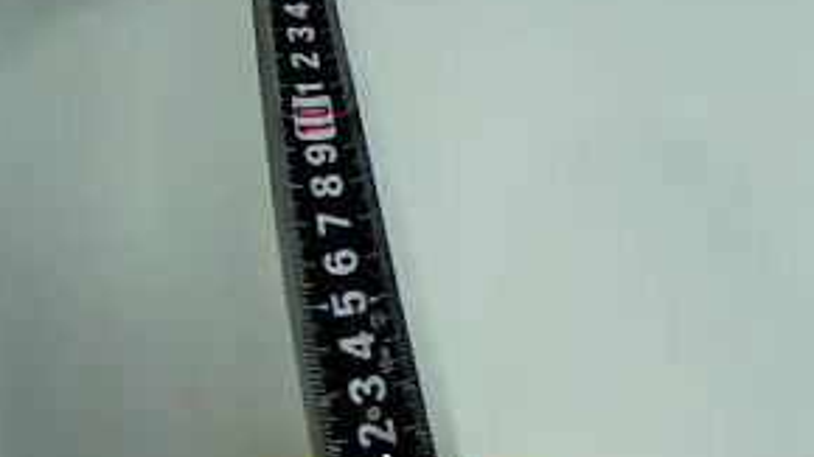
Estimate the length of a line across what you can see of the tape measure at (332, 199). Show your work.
Physical size: about 2.3 cm
Edge pixels: (280, 212), (375, 190)
Size in pixels = sqrt((375 - 280)^2 + (212 - 190)^2) = 98 px
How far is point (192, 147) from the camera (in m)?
0.162
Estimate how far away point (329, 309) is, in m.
0.128
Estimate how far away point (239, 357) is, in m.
0.138
